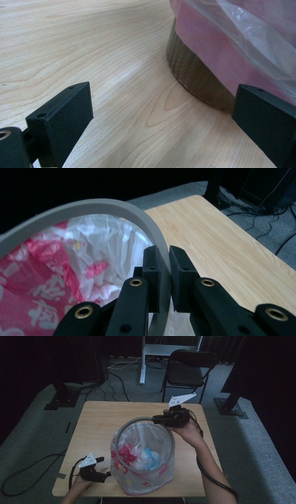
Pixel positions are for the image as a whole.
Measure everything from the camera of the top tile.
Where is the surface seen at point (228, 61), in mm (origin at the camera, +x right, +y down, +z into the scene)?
(52, -15, 97)

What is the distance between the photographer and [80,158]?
0.382 feet

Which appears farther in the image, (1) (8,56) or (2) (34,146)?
(1) (8,56)

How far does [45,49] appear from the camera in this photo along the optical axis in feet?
0.605

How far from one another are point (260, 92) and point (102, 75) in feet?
0.486

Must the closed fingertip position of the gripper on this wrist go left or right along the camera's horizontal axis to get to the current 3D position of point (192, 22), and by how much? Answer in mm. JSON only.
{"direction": "right", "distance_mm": 22}

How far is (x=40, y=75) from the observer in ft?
0.522

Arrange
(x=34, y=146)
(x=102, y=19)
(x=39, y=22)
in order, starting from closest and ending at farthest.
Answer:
1. (x=34, y=146)
2. (x=39, y=22)
3. (x=102, y=19)

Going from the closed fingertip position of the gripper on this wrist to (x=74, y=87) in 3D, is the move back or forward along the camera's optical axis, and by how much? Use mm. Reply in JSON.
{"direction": "back", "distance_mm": 28}

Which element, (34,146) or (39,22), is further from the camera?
(39,22)

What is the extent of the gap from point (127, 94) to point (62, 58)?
9.2 centimetres

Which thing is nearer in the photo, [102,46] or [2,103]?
[2,103]

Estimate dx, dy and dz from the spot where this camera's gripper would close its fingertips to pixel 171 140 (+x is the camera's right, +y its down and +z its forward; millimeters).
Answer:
(13, 45, 27)

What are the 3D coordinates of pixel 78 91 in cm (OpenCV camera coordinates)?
(-3.8, 0.4, 8.2)

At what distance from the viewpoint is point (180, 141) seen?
0.463 feet

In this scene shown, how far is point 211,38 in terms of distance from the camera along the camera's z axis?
0.328 feet

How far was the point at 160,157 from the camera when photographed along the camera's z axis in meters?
0.128

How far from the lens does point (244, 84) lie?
3.41 inches

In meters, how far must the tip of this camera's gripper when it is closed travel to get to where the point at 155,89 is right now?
0.064

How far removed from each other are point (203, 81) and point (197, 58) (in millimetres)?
26

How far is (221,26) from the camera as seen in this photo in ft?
0.300

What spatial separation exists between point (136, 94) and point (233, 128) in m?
0.110

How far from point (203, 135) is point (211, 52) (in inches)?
3.40

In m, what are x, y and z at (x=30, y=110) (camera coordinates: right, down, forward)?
(-0.104, 0.023, 0.133)

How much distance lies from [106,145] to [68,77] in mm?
86

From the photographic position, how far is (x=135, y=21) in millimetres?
275

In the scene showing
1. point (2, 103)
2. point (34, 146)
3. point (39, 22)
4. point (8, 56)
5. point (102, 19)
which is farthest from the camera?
point (102, 19)
